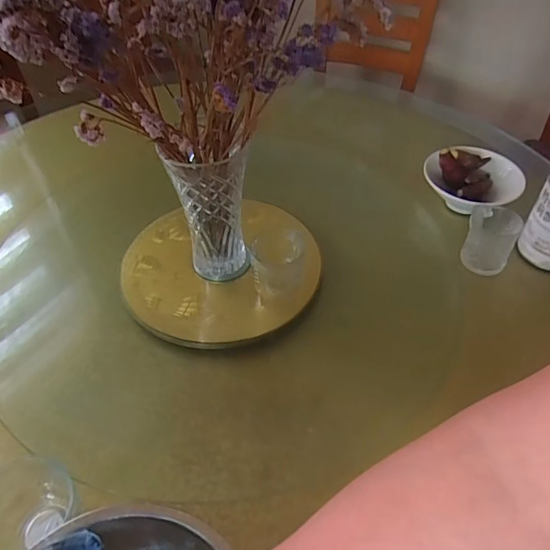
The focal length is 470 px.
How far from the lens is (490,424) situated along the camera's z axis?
28.8cm

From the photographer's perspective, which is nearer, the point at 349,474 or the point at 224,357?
the point at 349,474

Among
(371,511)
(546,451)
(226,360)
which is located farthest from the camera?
(226,360)

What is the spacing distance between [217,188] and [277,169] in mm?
330

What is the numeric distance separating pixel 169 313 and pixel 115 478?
243mm

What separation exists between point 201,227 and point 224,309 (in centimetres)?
13.1

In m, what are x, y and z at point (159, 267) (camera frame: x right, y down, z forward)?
(-0.195, -0.014, 0.800)

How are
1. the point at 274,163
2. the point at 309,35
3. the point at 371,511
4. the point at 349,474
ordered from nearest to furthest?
1. the point at 371,511
2. the point at 309,35
3. the point at 349,474
4. the point at 274,163

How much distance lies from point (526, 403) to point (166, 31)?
1.319 feet

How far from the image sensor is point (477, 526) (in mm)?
280

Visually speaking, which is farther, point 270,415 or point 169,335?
point 169,335

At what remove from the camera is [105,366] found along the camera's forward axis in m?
0.686

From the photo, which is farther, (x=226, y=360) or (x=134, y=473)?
(x=226, y=360)

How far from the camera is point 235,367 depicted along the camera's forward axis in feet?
2.271

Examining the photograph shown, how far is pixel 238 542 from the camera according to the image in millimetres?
551

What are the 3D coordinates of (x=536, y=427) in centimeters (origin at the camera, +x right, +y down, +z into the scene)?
(14.5, 8.5, 26.5)

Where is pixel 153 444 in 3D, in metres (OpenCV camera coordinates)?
(-0.156, 0.217, 0.616)

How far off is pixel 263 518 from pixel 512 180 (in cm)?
72.1

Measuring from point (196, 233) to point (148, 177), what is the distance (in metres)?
0.457

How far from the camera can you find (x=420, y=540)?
288mm

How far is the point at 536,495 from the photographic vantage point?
0.882ft

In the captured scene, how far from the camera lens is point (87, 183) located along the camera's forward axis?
1102 millimetres

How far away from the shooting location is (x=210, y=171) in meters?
0.608
